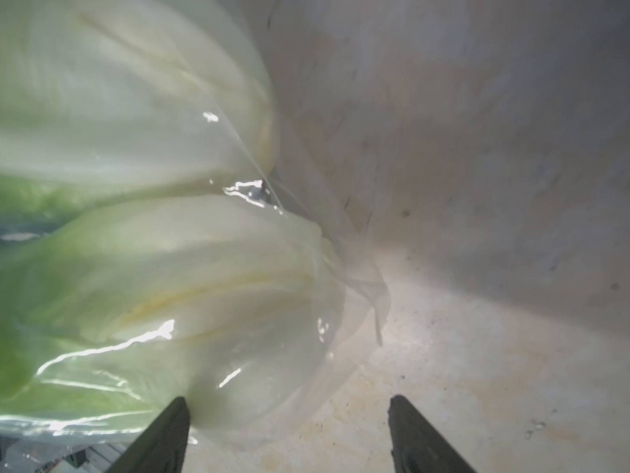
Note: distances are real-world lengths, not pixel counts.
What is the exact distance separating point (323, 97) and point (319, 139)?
17 millimetres

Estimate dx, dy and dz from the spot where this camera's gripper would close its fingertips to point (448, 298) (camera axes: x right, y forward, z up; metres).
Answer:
(0.071, 0.039, 0.027)

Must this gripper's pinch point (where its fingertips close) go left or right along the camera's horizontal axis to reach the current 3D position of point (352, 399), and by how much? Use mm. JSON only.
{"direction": "right", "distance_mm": 30}

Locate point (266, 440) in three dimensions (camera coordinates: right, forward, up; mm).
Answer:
(-37, 190, -144)

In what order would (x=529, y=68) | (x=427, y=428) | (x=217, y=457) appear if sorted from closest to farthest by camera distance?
1. (x=427, y=428)
2. (x=529, y=68)
3. (x=217, y=457)

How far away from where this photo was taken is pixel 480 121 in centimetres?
11.2

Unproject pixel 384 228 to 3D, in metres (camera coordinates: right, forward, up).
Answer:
(0.033, 0.132, 0.003)

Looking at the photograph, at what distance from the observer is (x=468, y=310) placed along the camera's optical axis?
0.13 m

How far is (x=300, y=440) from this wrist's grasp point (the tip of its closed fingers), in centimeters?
12.1

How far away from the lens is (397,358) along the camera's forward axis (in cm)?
14.6

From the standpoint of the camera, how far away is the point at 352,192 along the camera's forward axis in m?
0.13

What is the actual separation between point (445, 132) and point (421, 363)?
0.11 metres

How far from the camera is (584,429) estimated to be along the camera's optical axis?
127mm

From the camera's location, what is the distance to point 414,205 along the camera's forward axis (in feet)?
0.41

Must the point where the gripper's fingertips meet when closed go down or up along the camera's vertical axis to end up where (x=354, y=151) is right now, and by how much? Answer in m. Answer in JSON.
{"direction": "up", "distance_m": 0.092}

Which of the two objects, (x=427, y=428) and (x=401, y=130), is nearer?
(x=427, y=428)

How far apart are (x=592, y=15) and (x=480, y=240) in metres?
0.07

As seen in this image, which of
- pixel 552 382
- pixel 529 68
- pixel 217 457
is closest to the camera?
pixel 529 68

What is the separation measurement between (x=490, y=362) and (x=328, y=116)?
13.3 cm

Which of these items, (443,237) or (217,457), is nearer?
(443,237)

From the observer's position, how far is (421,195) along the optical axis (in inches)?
4.87

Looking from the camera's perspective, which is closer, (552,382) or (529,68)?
(529,68)

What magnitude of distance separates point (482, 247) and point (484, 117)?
0.05m

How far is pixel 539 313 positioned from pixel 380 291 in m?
0.07

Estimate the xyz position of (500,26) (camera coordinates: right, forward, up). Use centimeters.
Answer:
(6.4, 10.3, 6.9)

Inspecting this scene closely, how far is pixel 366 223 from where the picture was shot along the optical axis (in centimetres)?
13.3

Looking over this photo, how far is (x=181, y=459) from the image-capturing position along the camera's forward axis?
0.08m
